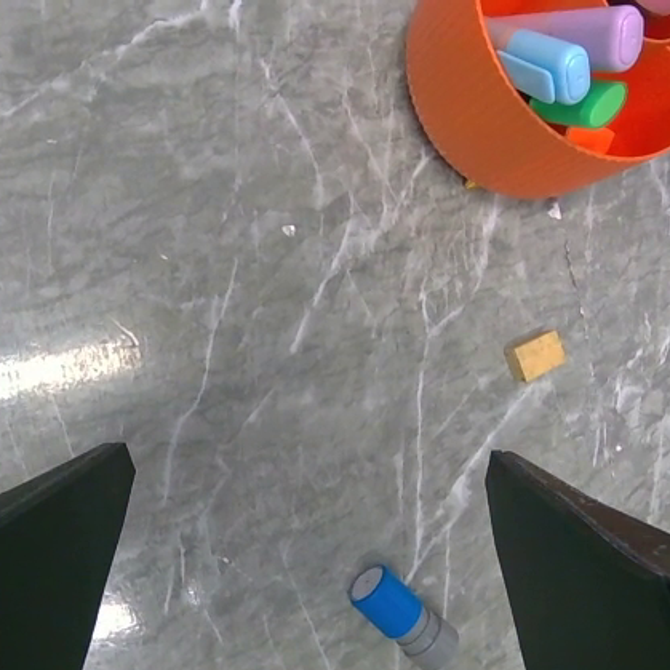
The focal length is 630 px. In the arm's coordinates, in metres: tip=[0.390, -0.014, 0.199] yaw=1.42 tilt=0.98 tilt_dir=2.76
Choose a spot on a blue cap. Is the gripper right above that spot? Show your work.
Blue cap: pixel (378, 595)
Spot straight below the gripper: (207, 440)
Error right in the image ≈ 0.087 m
Error up in the image ≈ -0.080 m
Image right, in the arm's axes = (cos(yaw), sin(yaw)) = (cos(1.42), sin(1.42)) = (0.150, 0.989)
Image up, in the arm's axes = (-sin(yaw), cos(yaw)) = (-0.989, 0.150)
Move = error right × image right + error up × image up = 0.087 × (0.150, 0.989) + (-0.080) × (-0.989, 0.150) = (0.092, 0.074) m
New position = tip + move = (0.390, -0.014) + (0.092, 0.074) = (0.482, 0.060) m
Length of the move = √(0.092² + 0.074²) = 0.118 m
Lined up (within 0.02 m)? 0.118 ≥ 0.02, so no
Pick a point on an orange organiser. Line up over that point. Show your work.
Orange organiser: pixel (478, 120)
Spot straight below the gripper: (207, 440)
Error right in the image ≈ 0.119 m
Error up in the image ≈ 0.159 m
Image right, in the arm's axes = (cos(yaw), sin(yaw)) = (cos(1.42), sin(1.42)) = (0.150, 0.989)
Image up, in the arm's axes = (-sin(yaw), cos(yaw)) = (-0.989, 0.150)
Move = error right × image right + error up × image up = 0.119 × (0.150, 0.989) + 0.159 × (-0.989, 0.150) = (-0.139, 0.142) m
New position = tip + move = (0.390, -0.014) + (-0.139, 0.142) = (0.251, 0.128) m
Length of the move = √((-0.139)² + 0.142²) = 0.199 m
Lined up before the move (within 0.02 m)? 0.199 ≥ 0.02, so no
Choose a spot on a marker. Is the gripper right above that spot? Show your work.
Marker: pixel (546, 67)
Spot straight below the gripper: (207, 440)
Error right in the image ≈ 0.115 m
Error up in the image ≈ 0.154 m
Image right, in the arm's axes = (cos(yaw), sin(yaw)) = (cos(1.42), sin(1.42)) = (0.150, 0.989)
Image up, in the arm's axes = (-sin(yaw), cos(yaw)) = (-0.989, 0.150)
Move = error right × image right + error up × image up = 0.115 × (0.150, 0.989) + 0.154 × (-0.989, 0.150) = (-0.135, 0.137) m
New position = tip + move = (0.390, -0.014) + (-0.135, 0.137) = (0.255, 0.123) m
Length of the move = √((-0.135)² + 0.137²) = 0.192 m
Lined up (within 0.02 m)? 0.192 ≥ 0.02, so no
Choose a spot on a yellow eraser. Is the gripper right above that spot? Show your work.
Yellow eraser: pixel (538, 355)
Spot straight below the gripper: (207, 440)
Error right in the image ≈ 0.194 m
Error up in the image ≈ 0.052 m
Image right, in the arm's axes = (cos(yaw), sin(yaw)) = (cos(1.42), sin(1.42)) = (0.150, 0.989)
Image up, in the arm's axes = (-sin(yaw), cos(yaw)) = (-0.989, 0.150)
Move = error right × image right + error up × image up = 0.194 × (0.150, 0.989) + 0.052 × (-0.989, 0.150) = (-0.022, 0.200) m
New position = tip + move = (0.390, -0.014) + (-0.022, 0.200) = (0.368, 0.186) m
Length of the move = √((-0.022)² + 0.200²) = 0.201 m
Lined up (within 0.02 m)? 0.201 ≥ 0.02, so no
